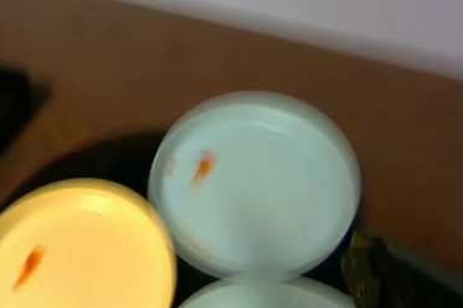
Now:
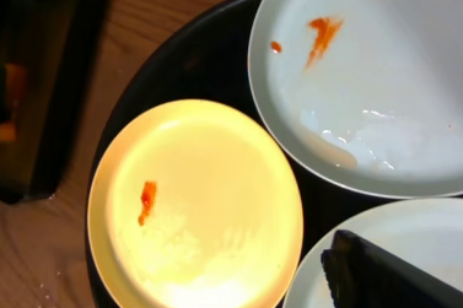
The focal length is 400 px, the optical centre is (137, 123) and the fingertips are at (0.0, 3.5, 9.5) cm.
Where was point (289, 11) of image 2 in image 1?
[182, 149]
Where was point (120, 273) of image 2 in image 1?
out of view
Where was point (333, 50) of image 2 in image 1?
[208, 182]
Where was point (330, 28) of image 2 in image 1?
[208, 166]
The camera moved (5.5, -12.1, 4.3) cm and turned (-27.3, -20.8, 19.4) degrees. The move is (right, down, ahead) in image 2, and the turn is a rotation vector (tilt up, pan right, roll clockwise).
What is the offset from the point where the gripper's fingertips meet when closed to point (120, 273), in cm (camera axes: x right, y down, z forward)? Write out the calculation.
Same point in image 1: out of view, so can't triangulate
Depth by eye ≈ 34.6 cm
Right of the camera = (x - centre x) × depth / focal length = (120 - 137) × 34.6 / 400 = -1.5 cm
Down from the camera = (y - centre y) × depth / focal length = (273 - 123) × 34.6 / 400 = 13.0 cm
Offset = (right, down, depth) - fingertips = (-1.5, 13.0, 34.6) - (0.0, 3.5, 9.5) = (-1.5, 9.5, 25.1) cm
If I closed now, would that point be between the fingertips? no
